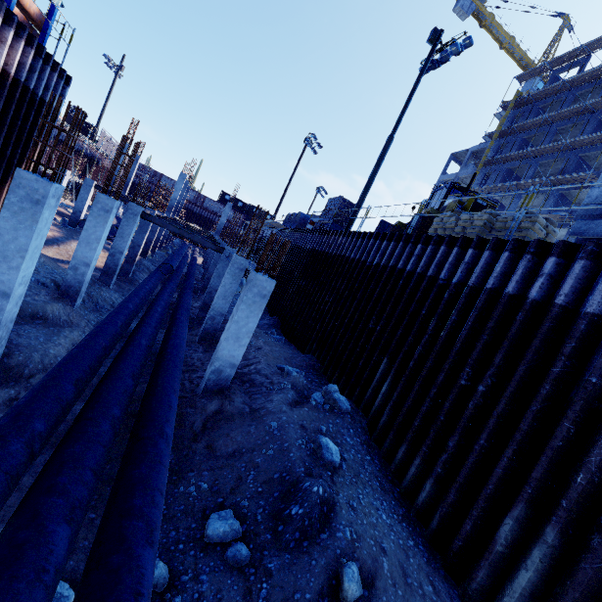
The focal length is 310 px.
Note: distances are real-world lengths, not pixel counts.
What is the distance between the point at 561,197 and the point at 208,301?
37.5m

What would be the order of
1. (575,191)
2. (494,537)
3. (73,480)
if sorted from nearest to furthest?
1. (73,480)
2. (494,537)
3. (575,191)

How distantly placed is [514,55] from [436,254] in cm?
7087

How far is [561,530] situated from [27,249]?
10.5 m

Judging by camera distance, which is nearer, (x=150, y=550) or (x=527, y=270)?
(x=150, y=550)

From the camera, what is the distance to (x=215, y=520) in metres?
5.23

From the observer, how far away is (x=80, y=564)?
430 cm

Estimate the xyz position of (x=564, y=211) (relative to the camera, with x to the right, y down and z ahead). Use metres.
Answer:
(25.84, -8.75, 30.52)

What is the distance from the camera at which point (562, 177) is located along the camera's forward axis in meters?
30.2

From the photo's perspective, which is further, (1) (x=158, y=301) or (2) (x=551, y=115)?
(2) (x=551, y=115)

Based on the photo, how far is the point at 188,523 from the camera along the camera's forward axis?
17.4ft

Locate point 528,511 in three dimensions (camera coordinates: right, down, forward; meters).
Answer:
(3.61, 3.34, 4.90)

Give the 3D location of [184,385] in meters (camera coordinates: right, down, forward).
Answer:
(-3.40, 2.46, 9.16)

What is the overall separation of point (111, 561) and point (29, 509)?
3.35 feet

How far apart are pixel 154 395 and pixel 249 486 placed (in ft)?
8.29

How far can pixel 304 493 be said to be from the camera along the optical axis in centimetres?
547

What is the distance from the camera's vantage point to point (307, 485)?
564cm

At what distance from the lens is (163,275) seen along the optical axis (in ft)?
58.1

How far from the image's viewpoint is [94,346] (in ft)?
22.3

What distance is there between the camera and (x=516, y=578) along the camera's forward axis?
15.3ft

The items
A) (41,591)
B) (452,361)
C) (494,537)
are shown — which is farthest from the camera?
(452,361)

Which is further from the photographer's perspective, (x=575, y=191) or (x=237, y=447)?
(x=575, y=191)

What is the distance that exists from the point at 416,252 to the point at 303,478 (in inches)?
281
